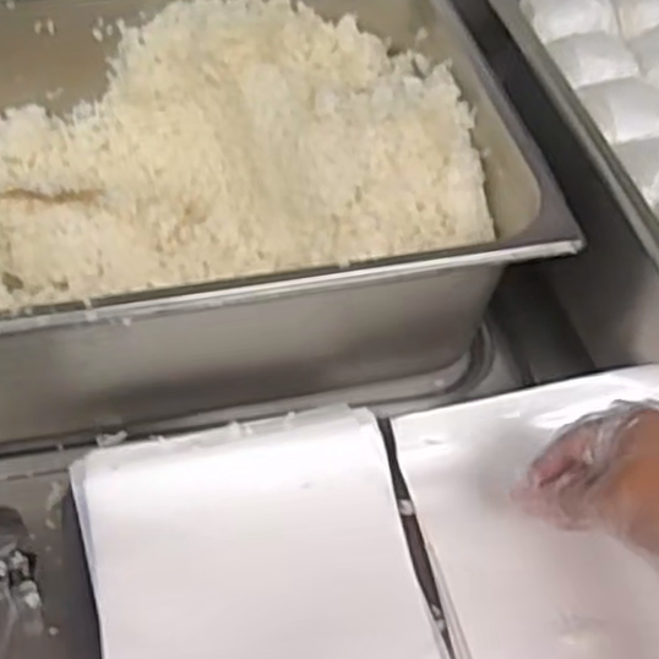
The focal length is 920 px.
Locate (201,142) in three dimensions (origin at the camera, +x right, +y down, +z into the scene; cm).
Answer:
(-10.2, -14.5, 73.1)

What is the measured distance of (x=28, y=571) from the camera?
0.51 metres

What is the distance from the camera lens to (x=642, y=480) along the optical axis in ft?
1.50

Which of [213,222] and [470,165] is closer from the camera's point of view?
[470,165]

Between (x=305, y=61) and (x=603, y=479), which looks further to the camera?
(x=305, y=61)

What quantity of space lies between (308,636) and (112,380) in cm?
20.0

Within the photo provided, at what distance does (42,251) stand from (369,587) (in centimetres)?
33.4

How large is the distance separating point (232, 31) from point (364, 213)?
167 mm

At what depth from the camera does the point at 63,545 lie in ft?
1.70

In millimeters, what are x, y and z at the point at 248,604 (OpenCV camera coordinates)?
(-46, 155, 504)

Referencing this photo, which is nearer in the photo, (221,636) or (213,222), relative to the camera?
(221,636)

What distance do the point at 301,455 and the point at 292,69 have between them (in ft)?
1.00

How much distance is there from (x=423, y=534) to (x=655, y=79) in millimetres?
342

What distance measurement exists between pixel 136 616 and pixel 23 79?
0.43m

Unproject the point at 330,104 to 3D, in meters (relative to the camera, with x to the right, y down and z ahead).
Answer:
(-0.002, -0.148, 0.635)

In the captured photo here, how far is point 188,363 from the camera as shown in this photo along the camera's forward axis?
592 mm

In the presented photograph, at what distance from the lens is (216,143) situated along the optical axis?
72.7cm

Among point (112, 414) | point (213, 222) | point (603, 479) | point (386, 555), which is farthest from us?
point (213, 222)

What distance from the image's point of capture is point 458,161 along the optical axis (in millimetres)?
623

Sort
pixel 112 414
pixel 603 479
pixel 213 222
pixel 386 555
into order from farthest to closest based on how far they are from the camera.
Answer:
pixel 213 222
pixel 112 414
pixel 386 555
pixel 603 479

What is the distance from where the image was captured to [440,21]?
69.2cm

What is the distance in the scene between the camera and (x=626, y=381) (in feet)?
1.97

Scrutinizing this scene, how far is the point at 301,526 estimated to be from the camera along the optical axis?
54.0cm
